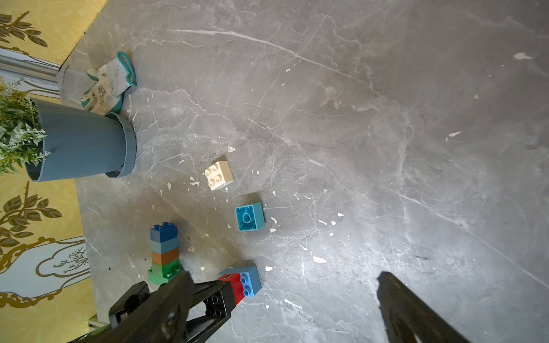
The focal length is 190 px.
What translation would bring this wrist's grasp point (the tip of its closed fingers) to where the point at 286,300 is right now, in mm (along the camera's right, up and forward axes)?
(8, -115, 172)

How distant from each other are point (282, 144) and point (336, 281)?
6.84 inches

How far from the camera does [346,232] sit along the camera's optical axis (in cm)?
22.7

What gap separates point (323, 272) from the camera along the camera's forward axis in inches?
9.52

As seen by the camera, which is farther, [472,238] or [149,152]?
[149,152]

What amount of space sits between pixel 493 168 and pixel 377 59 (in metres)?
0.143

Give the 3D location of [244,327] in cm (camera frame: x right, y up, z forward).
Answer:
(-5.7, -22.7, 30.3)

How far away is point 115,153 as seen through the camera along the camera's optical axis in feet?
1.289

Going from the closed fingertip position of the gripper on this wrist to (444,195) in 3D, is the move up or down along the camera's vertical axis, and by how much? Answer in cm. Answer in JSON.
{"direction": "up", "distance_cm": 3.0}

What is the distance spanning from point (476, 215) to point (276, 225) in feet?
0.683

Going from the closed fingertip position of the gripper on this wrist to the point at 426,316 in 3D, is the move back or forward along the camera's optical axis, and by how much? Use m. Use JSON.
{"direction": "back", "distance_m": 0.029}

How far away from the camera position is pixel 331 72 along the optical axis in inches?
8.94

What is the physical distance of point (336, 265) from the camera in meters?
0.234

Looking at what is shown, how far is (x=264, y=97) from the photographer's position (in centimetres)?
26.9

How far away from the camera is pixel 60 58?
0.582 meters

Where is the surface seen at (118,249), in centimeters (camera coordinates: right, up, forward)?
(-40.3, -17.9, 47.8)

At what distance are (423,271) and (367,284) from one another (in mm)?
58

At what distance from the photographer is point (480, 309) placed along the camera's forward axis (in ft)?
0.581

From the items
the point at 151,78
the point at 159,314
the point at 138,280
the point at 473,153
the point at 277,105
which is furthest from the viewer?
the point at 138,280

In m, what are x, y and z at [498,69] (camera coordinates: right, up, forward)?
(0.187, 0.083, 0.165)

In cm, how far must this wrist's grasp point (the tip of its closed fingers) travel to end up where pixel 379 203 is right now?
15.8

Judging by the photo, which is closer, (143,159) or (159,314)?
(159,314)

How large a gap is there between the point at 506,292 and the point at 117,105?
25.83 inches

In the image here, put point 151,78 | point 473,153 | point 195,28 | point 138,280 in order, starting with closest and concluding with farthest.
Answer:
point 473,153
point 195,28
point 151,78
point 138,280

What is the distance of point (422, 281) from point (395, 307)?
160 mm

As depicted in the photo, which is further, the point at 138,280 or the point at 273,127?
the point at 138,280

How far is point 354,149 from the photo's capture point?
8.63 inches
